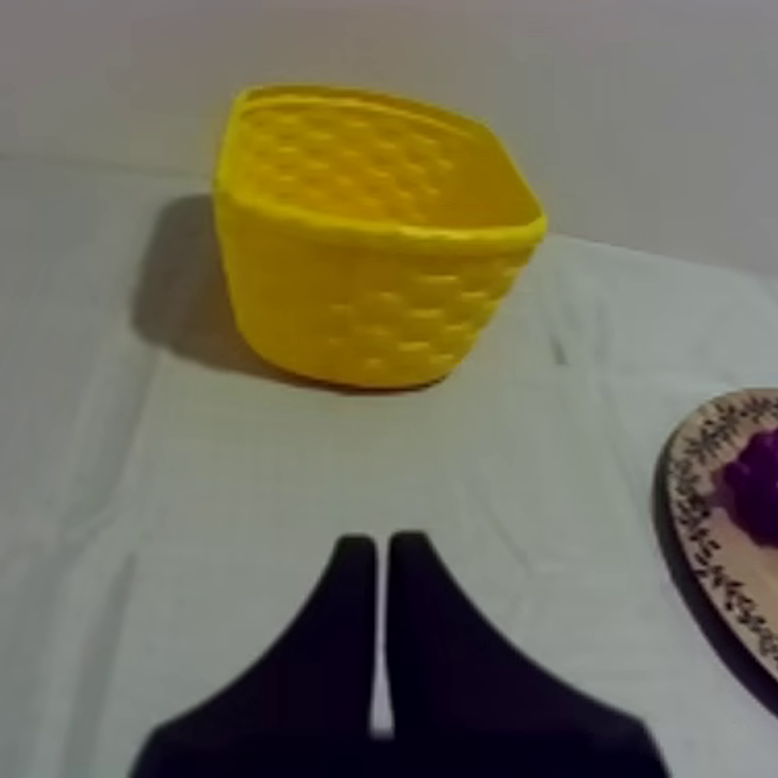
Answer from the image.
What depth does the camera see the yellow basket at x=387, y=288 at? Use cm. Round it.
I'd estimate 42 cm.
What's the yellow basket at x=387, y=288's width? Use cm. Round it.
Close to 17 cm.
